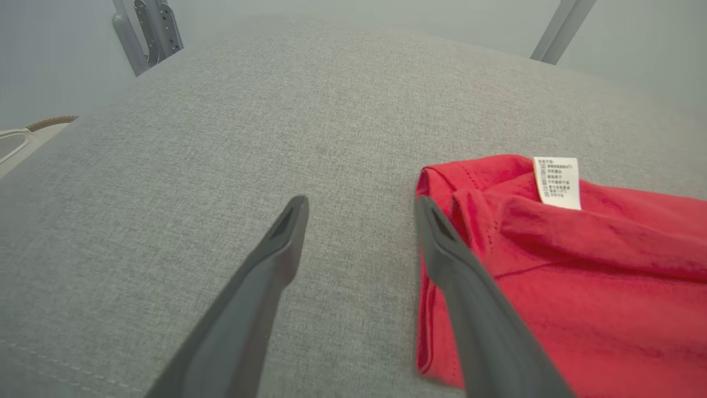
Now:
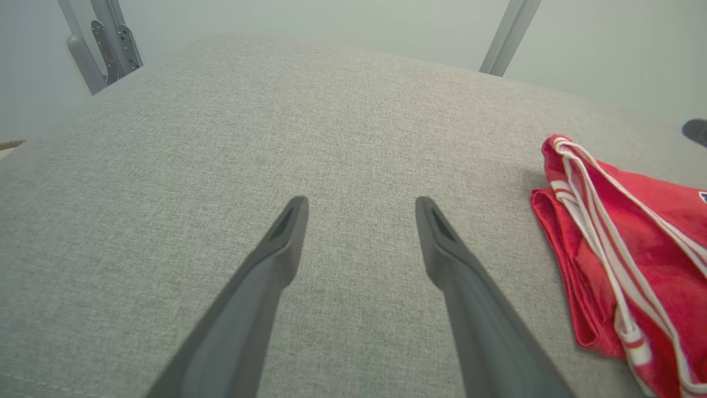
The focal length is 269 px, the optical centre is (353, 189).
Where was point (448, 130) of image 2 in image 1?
[519, 124]
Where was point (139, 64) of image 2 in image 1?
[179, 45]
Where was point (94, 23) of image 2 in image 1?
[137, 2]
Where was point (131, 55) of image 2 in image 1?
[171, 35]
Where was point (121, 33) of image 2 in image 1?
[163, 12]
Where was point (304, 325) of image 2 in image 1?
[376, 335]
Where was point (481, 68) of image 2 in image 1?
[533, 55]
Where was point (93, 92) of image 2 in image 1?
[136, 72]
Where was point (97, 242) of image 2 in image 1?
[155, 229]
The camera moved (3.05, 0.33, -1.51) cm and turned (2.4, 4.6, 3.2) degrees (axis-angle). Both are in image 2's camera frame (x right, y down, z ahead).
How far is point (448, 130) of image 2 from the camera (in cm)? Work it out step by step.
In image 1: (519, 124)
Lens distortion: small
With the camera's turn undone = (519, 124) rotated by (-2.4, -4.6, -3.2) degrees = (486, 130)
Shift in x = 486 - 448 = 38 px
Pixels from centre = 486 - 353 = 133 px
Depth = (focal length * move right - pixels from centre * move ahead) / shift = (269 * 3.05 - 133 * (-1.51)) / 38 = (820.45 - (-200.83)) / 38 = 1021.28 / 38 = 26.9 cm
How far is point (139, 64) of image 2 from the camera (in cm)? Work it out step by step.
In image 1: (179, 45)
Lens distortion: too large to triangulate
Estimated depth: about 74.9 cm
